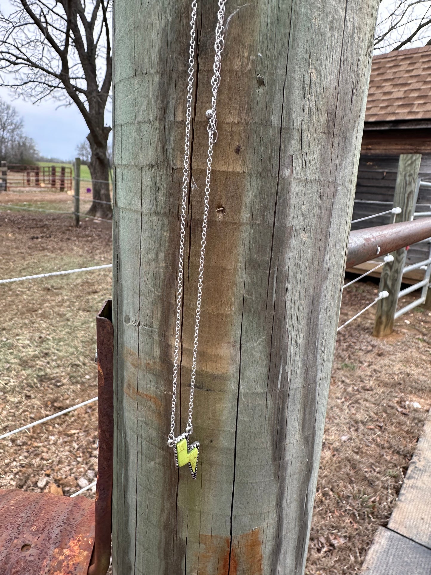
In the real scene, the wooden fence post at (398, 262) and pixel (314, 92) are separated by 8.7 ft, point to point.
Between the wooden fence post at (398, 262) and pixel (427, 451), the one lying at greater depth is the wooden fence post at (398, 262).
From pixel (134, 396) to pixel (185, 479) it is 0.9 ft.
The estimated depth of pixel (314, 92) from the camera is 4.5 ft.
